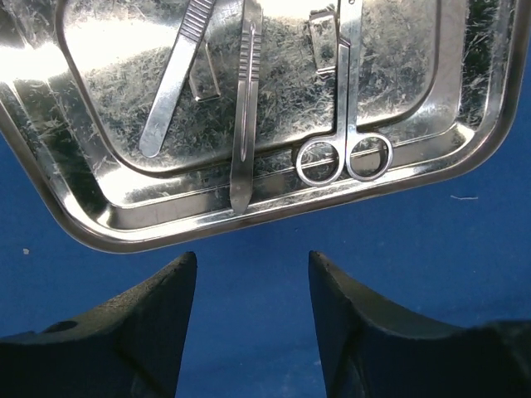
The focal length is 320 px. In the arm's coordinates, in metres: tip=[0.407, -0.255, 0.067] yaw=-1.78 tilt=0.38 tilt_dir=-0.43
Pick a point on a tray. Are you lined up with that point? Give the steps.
Tray: at (84, 61)
Going straight down, the gripper lands at: (249, 212)
Offset right in the image: about -0.073 m
Offset up in the image: about 0.079 m
Image right, in the arm's axes = (cos(yaw), sin(yaw)) = (cos(-1.78), sin(-1.78)) = (-0.208, -0.978)
Image up, in the arm's axes = (-sin(yaw), cos(yaw)) = (0.978, -0.208)
Move = offset right * image right + offset up * image up = -0.073 * (-0.208, -0.978) + 0.079 * (0.978, -0.208) = (0.092, 0.055) m
Target = tip + move = (0.407, -0.255) + (0.092, 0.055) = (0.499, -0.200) m
Length of the move = sqrt(0.092^2 + 0.055^2) = 0.107 m
Lined up (within 0.02 m)? 0.107 >= 0.02, so no
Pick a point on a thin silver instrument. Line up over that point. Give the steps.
Thin silver instrument: at (185, 54)
Going straight down, the gripper lands at: (249, 212)
Offset right in the image: about -0.028 m
Offset up in the image: about 0.082 m
Image right, in the arm's axes = (cos(yaw), sin(yaw)) = (cos(-1.78), sin(-1.78)) = (-0.208, -0.978)
Image up, in the arm's axes = (-sin(yaw), cos(yaw)) = (0.978, -0.208)
Move = offset right * image right + offset up * image up = -0.028 * (-0.208, -0.978) + 0.082 * (0.978, -0.208) = (0.086, 0.010) m
Target = tip + move = (0.407, -0.255) + (0.086, 0.010) = (0.493, -0.245) m
Length of the move = sqrt(0.086^2 + 0.010^2) = 0.087 m
Lined up to begin with (within 0.02 m)? 0.087 >= 0.02, so no
